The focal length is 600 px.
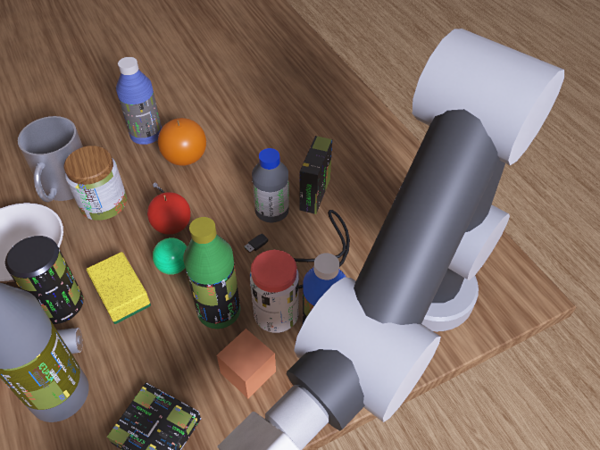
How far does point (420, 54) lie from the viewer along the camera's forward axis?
2.46 metres

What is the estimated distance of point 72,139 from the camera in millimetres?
903

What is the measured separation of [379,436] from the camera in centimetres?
148.3

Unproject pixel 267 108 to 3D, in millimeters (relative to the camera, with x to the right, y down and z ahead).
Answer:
(-60, -215, 1104)

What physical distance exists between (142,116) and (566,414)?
1253 millimetres

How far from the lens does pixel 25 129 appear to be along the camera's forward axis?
918 millimetres

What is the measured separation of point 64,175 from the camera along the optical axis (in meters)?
0.92

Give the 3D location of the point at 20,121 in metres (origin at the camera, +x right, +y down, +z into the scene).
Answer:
(-0.512, -0.189, 1.081)

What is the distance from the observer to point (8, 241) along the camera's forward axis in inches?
35.59

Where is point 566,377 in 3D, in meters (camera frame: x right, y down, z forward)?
(0.693, 0.396, 1.584)

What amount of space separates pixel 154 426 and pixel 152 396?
37 millimetres

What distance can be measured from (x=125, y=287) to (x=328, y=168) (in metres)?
0.36

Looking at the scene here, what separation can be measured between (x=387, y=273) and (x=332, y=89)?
0.68 m

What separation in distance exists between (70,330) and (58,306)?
0.125 feet

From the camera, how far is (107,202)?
2.972 ft

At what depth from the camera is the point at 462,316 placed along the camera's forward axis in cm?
79.7

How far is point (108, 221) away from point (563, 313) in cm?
68.3

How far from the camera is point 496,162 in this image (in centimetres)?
54.1
